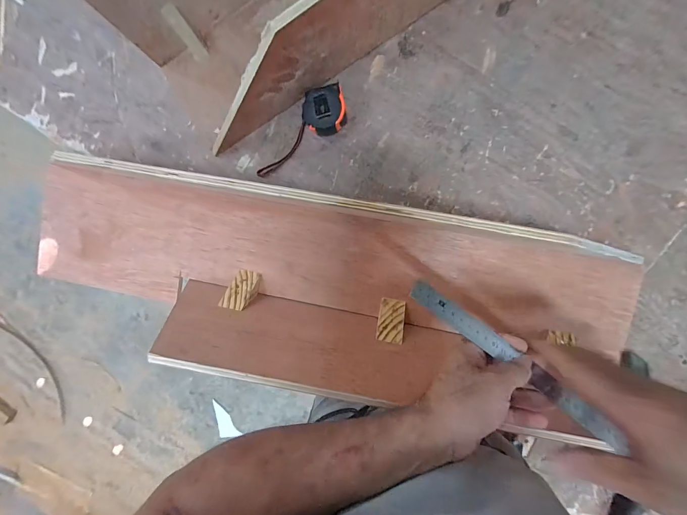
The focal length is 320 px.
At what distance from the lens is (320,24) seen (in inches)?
14.82

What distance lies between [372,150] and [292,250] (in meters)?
0.206

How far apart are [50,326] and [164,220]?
1337mm

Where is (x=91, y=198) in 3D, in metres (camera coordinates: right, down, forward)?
(-0.426, -0.100, 0.536)

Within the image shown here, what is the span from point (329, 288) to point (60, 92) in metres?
0.576

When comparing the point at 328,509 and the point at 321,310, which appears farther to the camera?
the point at 321,310

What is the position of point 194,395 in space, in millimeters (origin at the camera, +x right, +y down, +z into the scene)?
(-648, 601, 1379)

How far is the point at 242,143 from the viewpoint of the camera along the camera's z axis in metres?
0.523

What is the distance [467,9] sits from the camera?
461mm

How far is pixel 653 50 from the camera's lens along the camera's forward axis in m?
0.442

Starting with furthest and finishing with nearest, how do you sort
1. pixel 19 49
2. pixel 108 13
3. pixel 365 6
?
pixel 19 49, pixel 108 13, pixel 365 6

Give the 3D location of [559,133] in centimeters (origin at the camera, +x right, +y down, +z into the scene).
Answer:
(31.9, -18.4, 46.8)

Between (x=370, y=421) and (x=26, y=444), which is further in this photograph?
(x=26, y=444)

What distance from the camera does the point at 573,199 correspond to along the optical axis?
1.552 ft

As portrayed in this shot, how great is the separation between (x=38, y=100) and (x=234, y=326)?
21.46 inches

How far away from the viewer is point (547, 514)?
0.788 ft

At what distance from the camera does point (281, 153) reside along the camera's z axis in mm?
523

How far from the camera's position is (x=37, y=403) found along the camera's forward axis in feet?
4.669

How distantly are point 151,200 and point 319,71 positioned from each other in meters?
0.347

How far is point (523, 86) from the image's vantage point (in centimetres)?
46.8

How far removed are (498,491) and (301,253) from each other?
1.260ft

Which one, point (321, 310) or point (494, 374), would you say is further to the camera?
point (321, 310)

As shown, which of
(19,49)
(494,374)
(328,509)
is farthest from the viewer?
(19,49)
